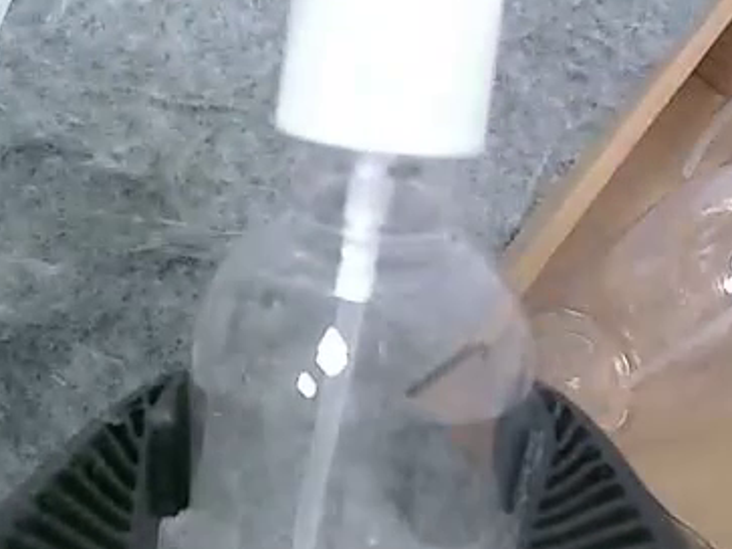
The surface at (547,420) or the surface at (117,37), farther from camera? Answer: surface at (117,37)
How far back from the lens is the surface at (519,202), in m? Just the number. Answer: 0.256
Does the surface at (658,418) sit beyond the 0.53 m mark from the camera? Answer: No
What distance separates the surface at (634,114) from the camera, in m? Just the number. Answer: 0.215
